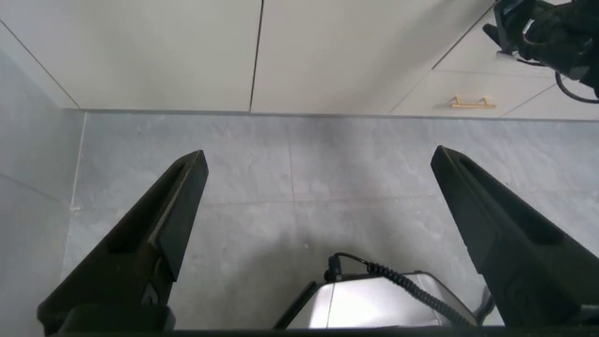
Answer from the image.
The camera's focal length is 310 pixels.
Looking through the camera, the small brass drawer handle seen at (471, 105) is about 85.8cm away.
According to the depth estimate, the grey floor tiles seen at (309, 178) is 91.0cm from the camera.
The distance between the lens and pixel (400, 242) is 89.3cm.
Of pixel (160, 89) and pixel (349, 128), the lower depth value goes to pixel (160, 89).
